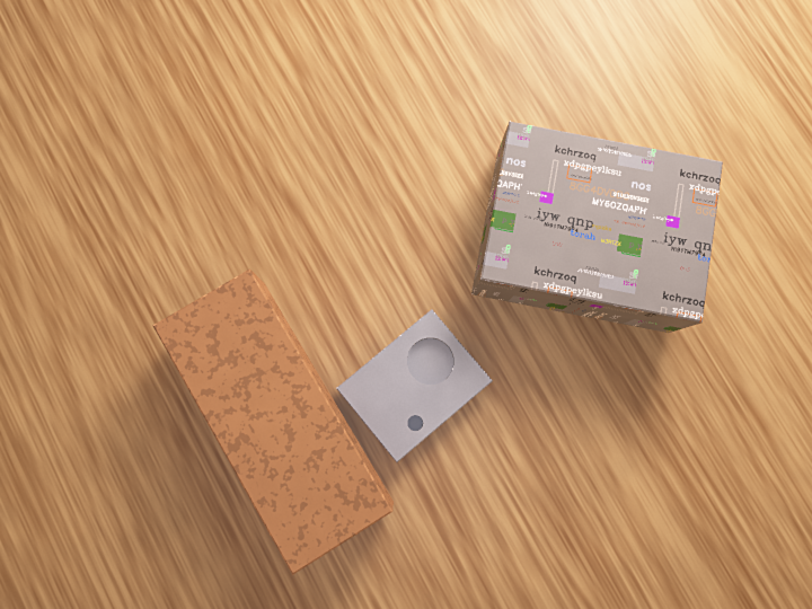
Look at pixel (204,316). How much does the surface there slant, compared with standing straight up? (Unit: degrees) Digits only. 90
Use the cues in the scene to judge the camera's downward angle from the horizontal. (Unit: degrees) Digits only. 81
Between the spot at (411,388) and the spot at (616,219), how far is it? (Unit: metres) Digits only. 0.13
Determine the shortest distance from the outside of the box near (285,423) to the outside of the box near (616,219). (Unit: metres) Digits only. 0.09
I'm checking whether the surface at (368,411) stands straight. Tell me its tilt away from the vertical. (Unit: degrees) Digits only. 90
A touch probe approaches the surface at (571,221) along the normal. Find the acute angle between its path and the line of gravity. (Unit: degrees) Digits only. 0
